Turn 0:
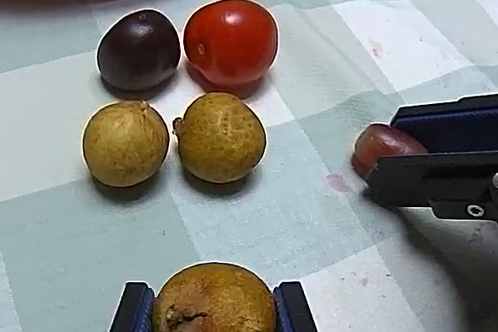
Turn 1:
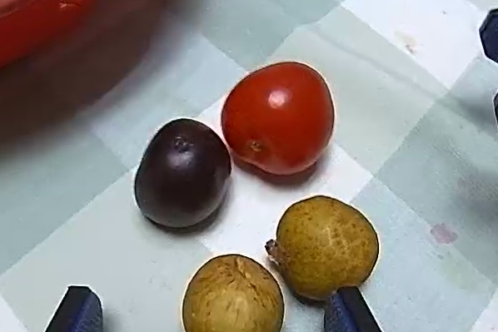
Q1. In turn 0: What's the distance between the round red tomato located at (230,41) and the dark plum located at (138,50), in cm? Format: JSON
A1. {"value_cm": 3.1}

